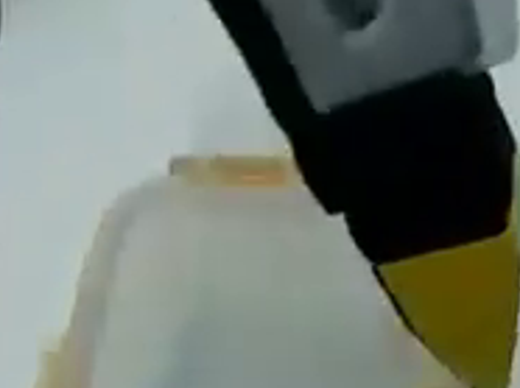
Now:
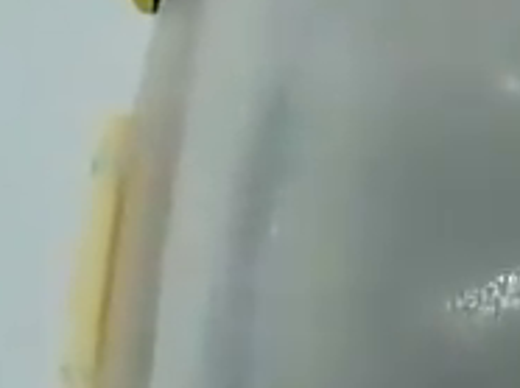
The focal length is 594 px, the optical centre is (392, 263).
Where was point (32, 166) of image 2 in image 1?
out of view
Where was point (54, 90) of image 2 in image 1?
out of view
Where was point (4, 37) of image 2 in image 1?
out of view
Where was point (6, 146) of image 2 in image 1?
out of view
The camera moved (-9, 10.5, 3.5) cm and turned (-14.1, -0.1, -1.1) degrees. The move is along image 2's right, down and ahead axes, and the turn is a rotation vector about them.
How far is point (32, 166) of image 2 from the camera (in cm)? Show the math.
Same point in image 1: out of view, so can't triangulate
Depth by eye ≈ 19.4 cm
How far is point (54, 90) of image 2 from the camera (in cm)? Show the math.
Same point in image 1: out of view, so can't triangulate
Depth by eye ≈ 19.9 cm
